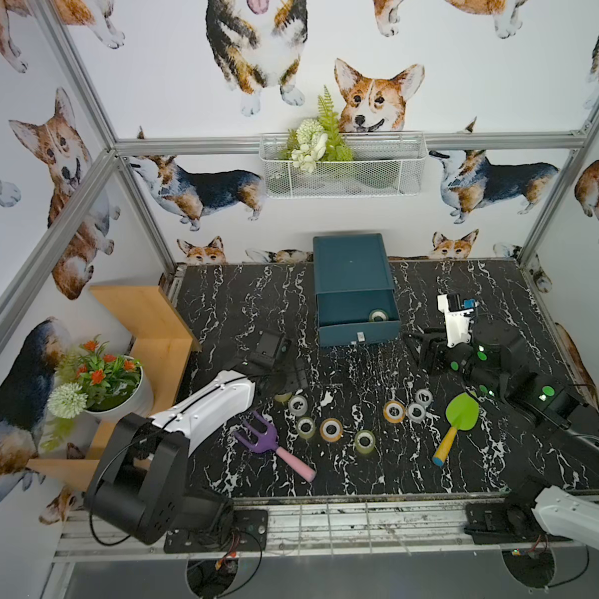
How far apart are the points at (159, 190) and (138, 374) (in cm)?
54.8
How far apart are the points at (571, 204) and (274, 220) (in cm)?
85.4
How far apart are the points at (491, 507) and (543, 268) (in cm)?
76.3
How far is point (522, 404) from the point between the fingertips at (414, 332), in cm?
25.0
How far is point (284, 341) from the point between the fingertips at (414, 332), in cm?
25.6
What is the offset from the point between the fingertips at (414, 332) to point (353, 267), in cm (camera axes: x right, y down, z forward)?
-11.0, -14.2, 19.1
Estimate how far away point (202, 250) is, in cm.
123.0
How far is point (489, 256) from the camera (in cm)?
128.2
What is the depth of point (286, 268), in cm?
123.3
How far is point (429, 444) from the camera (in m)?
0.86
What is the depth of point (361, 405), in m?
0.93
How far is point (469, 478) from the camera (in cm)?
81.8
